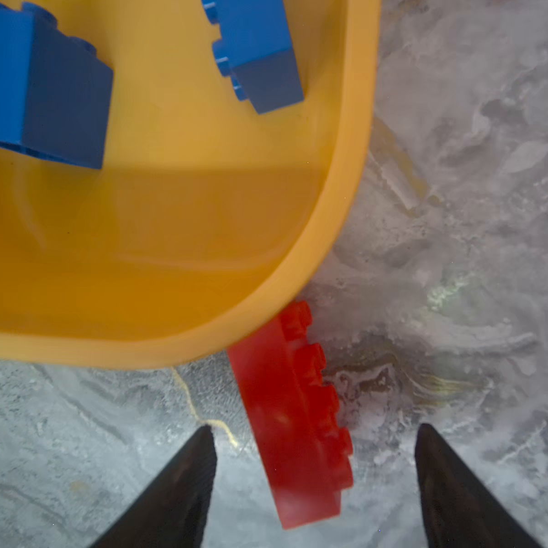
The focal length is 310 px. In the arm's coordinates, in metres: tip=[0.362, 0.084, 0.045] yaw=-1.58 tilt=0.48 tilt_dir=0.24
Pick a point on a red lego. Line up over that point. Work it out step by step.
Red lego: at (299, 417)
Spot straight below the gripper: (311, 435)
Offset right in the picture ≈ -0.004 m
Offset up in the picture ≈ 0.006 m
Picture right, in the arm's axes = (cos(yaw), sin(yaw)) = (cos(-1.58), sin(-1.58)) = (-0.009, -1.000)
Picture up, in the arm's axes = (-sin(yaw), cos(yaw)) = (1.000, -0.009)
Move = offset right × picture right + offset up × picture up = -0.004 × (-0.009, -1.000) + 0.006 × (1.000, -0.009) = (0.006, 0.004) m
New position = tip + move = (0.362, 0.084) + (0.006, 0.004) = (0.368, 0.088) m
Length of the move = √(0.006² + 0.004²) = 0.007 m
Lined up before moving (within 0.02 m)? 0.007 < 0.02, so yes
